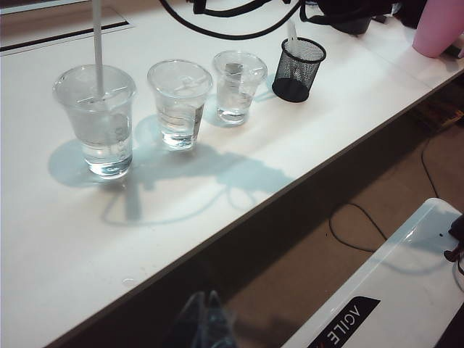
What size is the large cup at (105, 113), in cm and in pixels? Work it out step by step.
Real size ≈ 15.3 cm
Edge pixels: (83, 66), (129, 163)
Size in pixels = √((129 − 83)² + (163 − 66)²) = 107 px
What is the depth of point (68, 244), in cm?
43.2
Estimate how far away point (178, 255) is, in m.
0.448
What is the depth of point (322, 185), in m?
1.505
